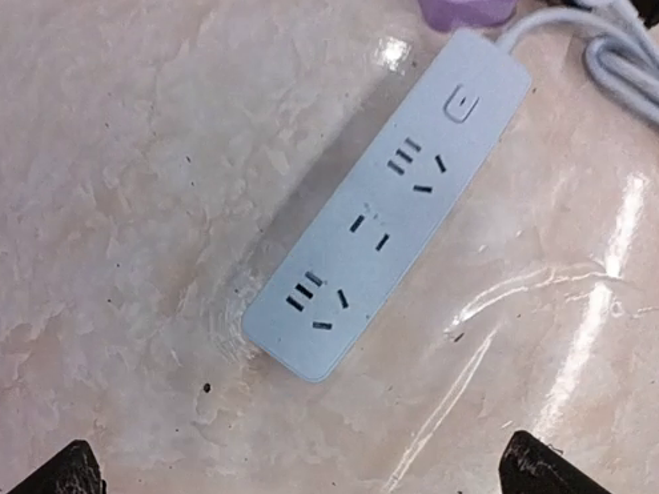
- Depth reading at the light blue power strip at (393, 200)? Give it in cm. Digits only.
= 19.4
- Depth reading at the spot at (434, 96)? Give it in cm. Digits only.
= 19.8
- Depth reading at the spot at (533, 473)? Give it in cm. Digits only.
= 8.3
